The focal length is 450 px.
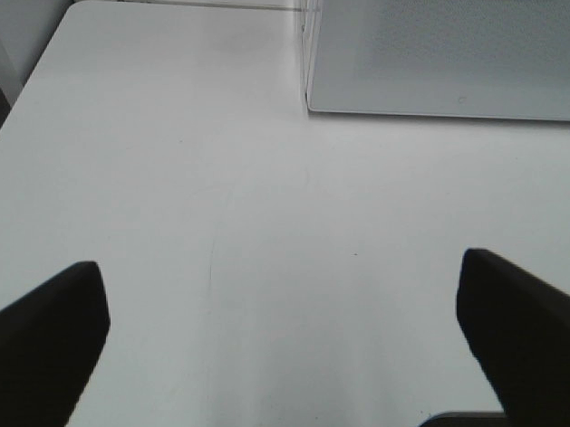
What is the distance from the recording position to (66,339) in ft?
0.334

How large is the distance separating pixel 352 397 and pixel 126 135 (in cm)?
36.8

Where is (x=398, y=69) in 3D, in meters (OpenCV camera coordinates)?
(0.125, -0.159, 0.489)

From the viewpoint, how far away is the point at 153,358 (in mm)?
364

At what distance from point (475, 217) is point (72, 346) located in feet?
1.425

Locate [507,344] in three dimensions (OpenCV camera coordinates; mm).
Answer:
(50, 29, 103)

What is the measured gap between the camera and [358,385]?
35.8 cm

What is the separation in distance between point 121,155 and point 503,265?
0.459m

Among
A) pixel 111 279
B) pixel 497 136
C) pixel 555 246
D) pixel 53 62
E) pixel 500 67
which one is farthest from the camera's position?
pixel 53 62

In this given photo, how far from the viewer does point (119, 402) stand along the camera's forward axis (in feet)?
1.127

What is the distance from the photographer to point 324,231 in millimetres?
445

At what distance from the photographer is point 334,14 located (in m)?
0.430

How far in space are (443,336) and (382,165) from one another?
19.8 centimetres

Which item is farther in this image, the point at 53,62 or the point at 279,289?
the point at 53,62

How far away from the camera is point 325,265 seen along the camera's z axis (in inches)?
16.59

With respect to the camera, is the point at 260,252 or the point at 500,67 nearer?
the point at 260,252

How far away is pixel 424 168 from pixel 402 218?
8.0cm

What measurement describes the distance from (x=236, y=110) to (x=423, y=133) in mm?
230

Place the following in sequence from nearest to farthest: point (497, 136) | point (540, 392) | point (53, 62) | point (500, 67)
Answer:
point (540, 392) < point (500, 67) < point (497, 136) < point (53, 62)

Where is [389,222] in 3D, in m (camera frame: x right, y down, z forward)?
(0.106, 0.009, 0.455)

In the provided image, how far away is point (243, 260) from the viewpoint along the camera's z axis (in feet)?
1.383

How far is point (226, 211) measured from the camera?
45.5 cm

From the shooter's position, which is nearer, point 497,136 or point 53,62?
point 497,136
